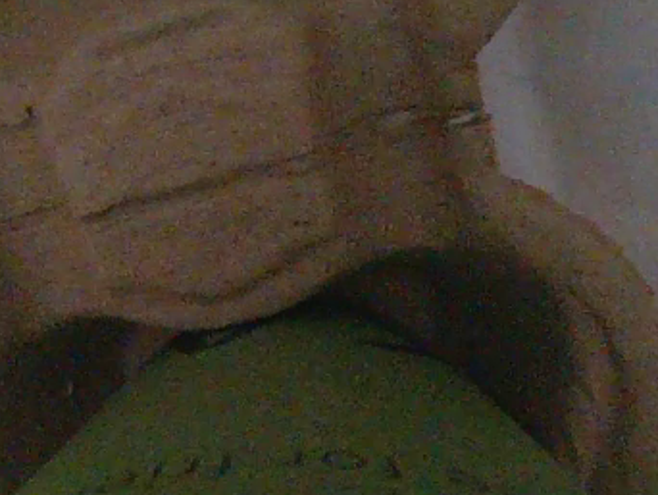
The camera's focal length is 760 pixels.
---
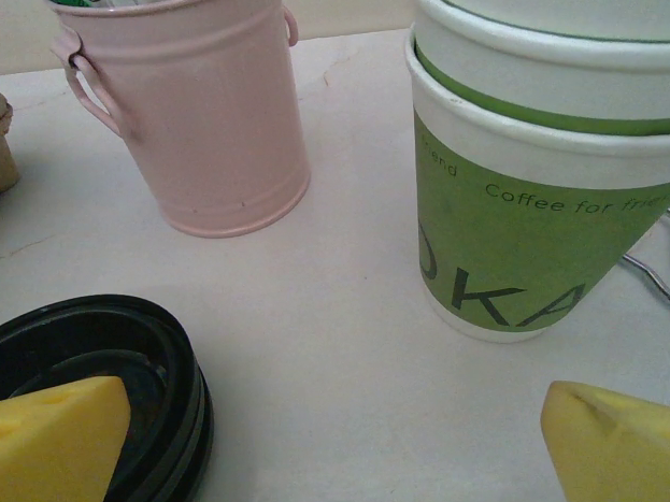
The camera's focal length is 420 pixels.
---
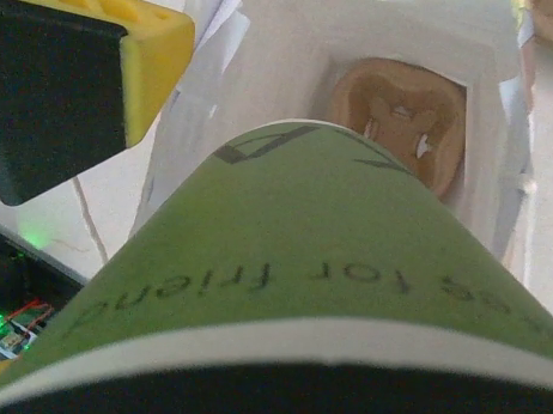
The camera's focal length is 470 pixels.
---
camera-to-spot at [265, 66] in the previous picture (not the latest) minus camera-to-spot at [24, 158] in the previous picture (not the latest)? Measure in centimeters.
-11.2 centimetres
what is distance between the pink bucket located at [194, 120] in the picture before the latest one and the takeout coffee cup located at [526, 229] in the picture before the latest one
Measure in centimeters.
13.2 centimetres
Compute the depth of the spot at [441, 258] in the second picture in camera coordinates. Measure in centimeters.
15.0 centimetres
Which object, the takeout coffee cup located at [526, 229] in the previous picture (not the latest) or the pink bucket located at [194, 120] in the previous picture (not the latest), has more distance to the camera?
the pink bucket
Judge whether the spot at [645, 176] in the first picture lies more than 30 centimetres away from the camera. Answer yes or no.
no
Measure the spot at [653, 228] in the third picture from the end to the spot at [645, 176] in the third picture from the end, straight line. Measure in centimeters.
0.9 centimetres
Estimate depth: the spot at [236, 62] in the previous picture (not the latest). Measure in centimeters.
16.4 centimetres
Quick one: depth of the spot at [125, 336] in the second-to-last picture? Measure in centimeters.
15.5 centimetres
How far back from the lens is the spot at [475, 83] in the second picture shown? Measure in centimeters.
9.0 centimetres
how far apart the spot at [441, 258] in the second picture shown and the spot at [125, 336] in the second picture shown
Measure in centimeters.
11.9 centimetres
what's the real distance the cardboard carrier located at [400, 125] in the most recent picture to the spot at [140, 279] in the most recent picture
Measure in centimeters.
31.9 centimetres
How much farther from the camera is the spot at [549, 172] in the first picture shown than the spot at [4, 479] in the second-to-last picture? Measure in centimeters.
7.4 centimetres
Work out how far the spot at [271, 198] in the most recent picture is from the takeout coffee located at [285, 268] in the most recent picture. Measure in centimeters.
2.2 centimetres
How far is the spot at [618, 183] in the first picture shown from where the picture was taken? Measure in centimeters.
13.5 centimetres
